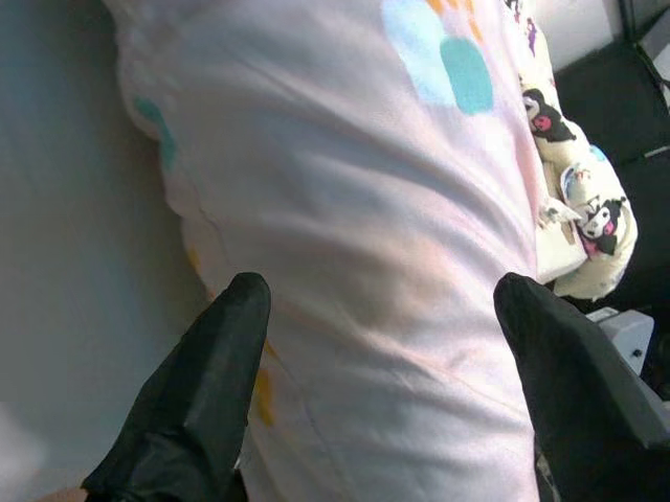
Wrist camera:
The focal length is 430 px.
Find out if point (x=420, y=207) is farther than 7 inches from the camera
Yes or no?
No.
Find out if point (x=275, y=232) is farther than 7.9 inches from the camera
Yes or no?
No.
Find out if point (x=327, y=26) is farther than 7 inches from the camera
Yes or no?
No.
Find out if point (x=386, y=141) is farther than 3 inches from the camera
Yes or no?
Yes.
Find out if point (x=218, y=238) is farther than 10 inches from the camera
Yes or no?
No.
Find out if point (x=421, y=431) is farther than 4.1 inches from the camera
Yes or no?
Yes.
